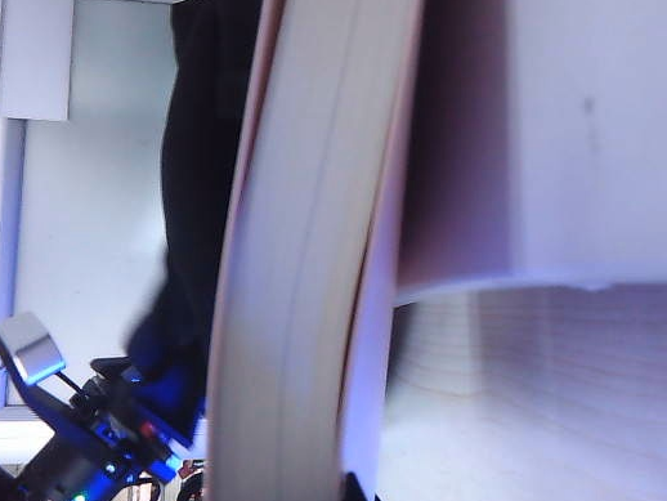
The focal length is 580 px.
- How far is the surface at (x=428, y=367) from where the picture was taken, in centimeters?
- Around 36.5 centimeters.
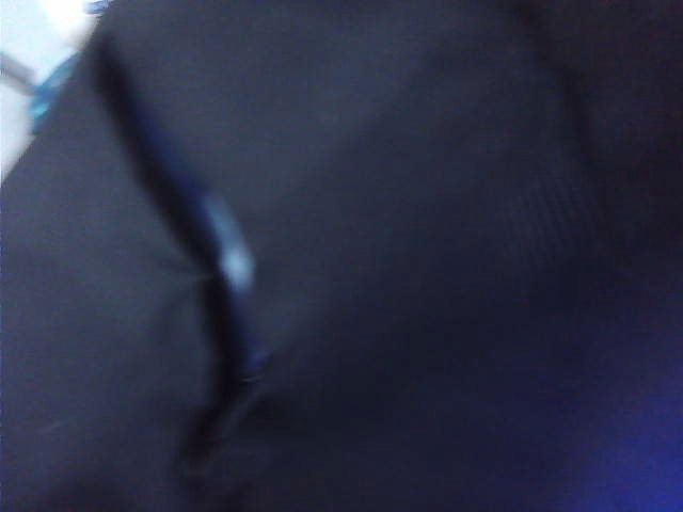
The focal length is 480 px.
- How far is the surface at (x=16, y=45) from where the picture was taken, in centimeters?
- Around 48.2 centimeters.
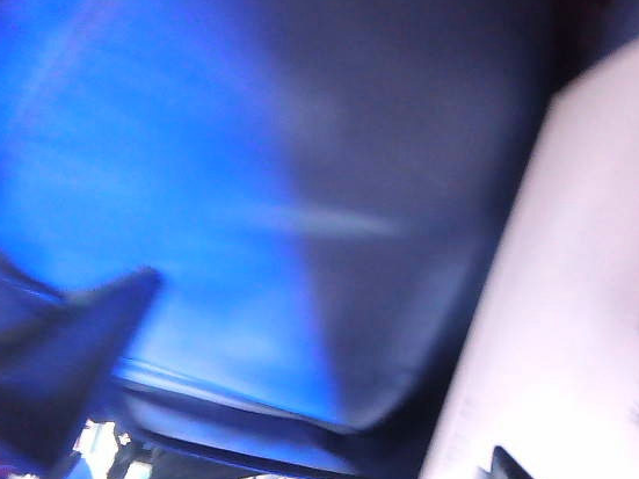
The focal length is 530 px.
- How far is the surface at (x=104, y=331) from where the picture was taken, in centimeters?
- Around 21.5 centimeters.
